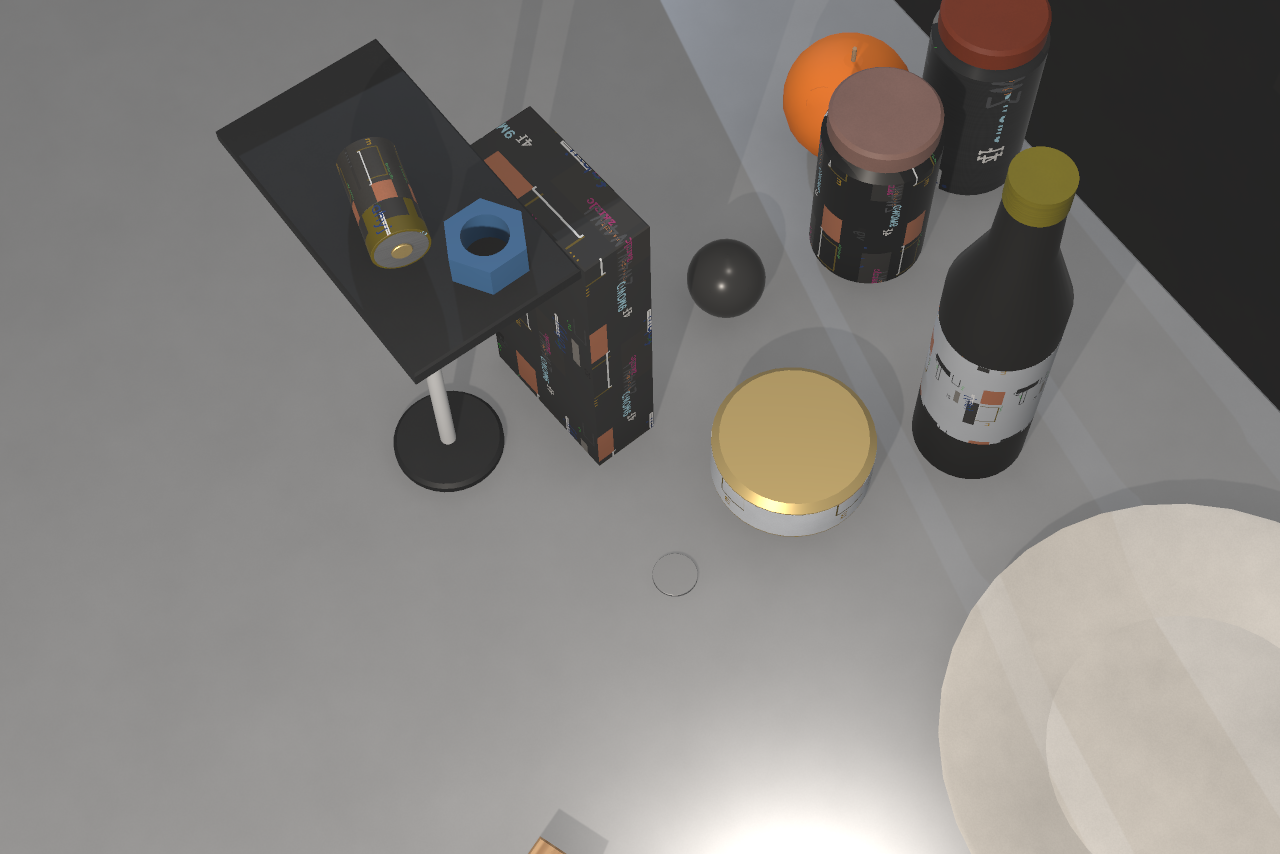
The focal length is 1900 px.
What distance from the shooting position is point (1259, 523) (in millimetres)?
956

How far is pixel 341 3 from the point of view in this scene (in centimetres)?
114.9

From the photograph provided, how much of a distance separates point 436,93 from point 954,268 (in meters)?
0.38

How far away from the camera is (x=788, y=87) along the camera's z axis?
1.06 m

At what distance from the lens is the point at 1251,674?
937 millimetres

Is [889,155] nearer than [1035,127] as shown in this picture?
Yes

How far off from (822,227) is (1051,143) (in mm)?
679

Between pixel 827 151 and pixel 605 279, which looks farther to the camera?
pixel 827 151

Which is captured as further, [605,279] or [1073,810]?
[1073,810]

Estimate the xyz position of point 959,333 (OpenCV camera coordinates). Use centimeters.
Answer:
(14.9, -4.4, 88.3)

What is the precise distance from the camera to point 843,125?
0.95m

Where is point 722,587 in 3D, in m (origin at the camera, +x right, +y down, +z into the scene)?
(0.042, 0.082, 0.967)

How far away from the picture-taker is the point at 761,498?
952 millimetres

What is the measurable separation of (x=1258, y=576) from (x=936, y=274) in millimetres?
239

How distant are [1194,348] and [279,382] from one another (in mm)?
496

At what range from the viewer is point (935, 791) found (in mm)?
916

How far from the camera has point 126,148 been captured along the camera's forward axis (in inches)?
43.35
